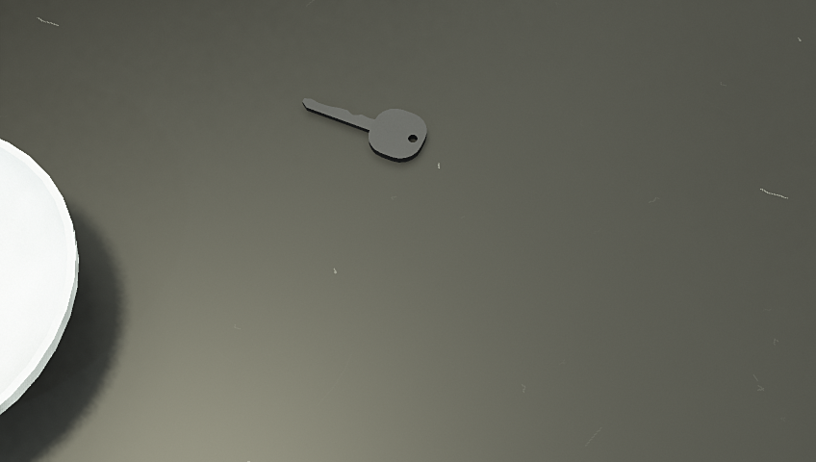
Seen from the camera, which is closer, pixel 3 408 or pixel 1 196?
pixel 3 408

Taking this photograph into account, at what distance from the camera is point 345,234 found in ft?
1.326

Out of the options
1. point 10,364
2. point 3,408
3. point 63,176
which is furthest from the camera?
point 63,176

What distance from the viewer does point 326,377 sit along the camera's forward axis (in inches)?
14.84

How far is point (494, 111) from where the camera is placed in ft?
1.409

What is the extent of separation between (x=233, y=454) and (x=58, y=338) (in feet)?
0.250

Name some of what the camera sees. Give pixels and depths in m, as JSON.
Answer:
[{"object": "key", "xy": [381, 129], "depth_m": 0.422}]

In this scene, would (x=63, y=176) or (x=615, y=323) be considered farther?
(x=63, y=176)

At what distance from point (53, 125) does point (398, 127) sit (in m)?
0.151

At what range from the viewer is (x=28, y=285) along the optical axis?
1.281 feet

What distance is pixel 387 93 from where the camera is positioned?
43.5 centimetres

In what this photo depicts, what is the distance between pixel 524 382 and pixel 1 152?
22.2 centimetres

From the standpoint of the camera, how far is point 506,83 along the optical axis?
0.436 meters

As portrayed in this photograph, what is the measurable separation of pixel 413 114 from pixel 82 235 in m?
0.148

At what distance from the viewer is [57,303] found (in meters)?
0.376

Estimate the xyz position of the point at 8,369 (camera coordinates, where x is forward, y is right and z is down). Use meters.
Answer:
(0.373, -0.152, 0.052)

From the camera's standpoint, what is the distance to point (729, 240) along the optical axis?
0.400m

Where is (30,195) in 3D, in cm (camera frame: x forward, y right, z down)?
(39.0, -15.0, -1.4)
